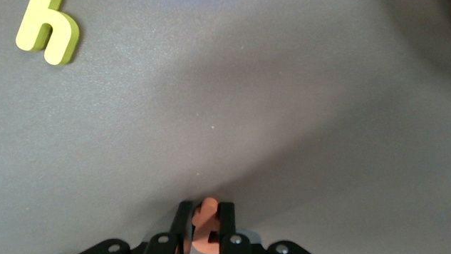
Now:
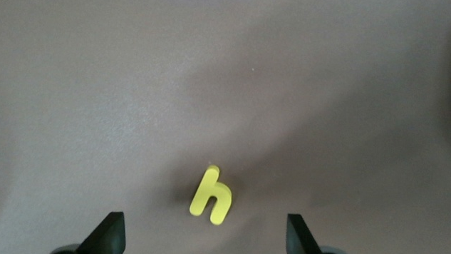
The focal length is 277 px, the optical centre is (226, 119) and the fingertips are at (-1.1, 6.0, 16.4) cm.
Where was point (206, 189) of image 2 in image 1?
[36, 11]
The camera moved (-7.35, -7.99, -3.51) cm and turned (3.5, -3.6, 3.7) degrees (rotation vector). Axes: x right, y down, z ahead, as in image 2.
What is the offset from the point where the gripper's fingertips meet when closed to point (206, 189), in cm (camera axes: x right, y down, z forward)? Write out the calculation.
In image 1: (36, 11)
Lens distortion: small
Without the rotation = (36, 11) rotated by (-3.5, 3.6, -3.7) degrees = (58, 45)
Parallax in x = 58 - 206 = -148 px
Pixels from centre = 58 - 226 = -168 px
Depth = (focal length · move right - pixels from centre · move ahead) / parallax = (277 · (-7.35) - (-168) · (-3.51)) / (-148) = (-2035.95 - 589.68) / (-148) = -2625.63 / (-148) = 17.7 cm
Right of the camera = (x - centre x) · depth / focal length = (206 - 226) · 17.7 / 277 = -1.3 cm
Down from the camera = (y - centre y) · depth / focal length = (189 - 119) · 17.7 / 277 = 4.5 cm
Offset = (right, down, depth) - fingertips = (-1.3, 4.5, 17.7) - (-1.1, 6.0, 16.4) = (-0.2, -1.5, 1.3) cm
Would closing now pinch that exact spot? no
